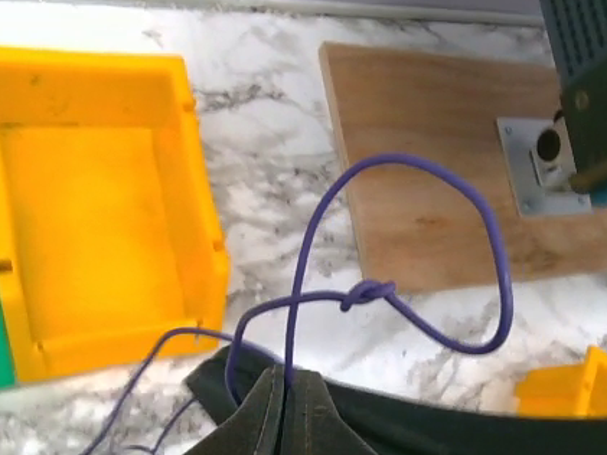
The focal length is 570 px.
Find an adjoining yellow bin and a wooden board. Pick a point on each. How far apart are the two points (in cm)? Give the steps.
Adjoining yellow bin: pixel (110, 257), depth ≈ 37.9 cm
Wooden board: pixel (431, 105), depth ≈ 50.9 cm
Offset across the image ≈ 28.5 cm
Depth offset = 50.9 - 37.9 = 13.0 cm
Total distance = √(offset across the image² + depth offset²) = √(28.5² + 13.0²) = 31.3 cm
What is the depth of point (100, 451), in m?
0.36
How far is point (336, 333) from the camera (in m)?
0.44
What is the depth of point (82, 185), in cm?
38.1
